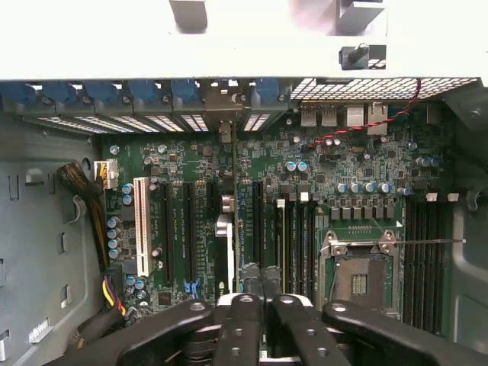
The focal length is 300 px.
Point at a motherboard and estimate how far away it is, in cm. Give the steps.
Position in the image: (207, 207)
Opposite edges: (108, 226), (405, 212)
Span in pixels = sqrt((405 - 108)^2 + (226 - 212)^2) = 297 px
True span ≈ 27.1 cm
Depth = focal length * true span / span in pixels = 300 * 27.1 / 297 = 27.4 cm
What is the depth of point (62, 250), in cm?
21.0
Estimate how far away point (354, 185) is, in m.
0.27
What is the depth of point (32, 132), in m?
0.18
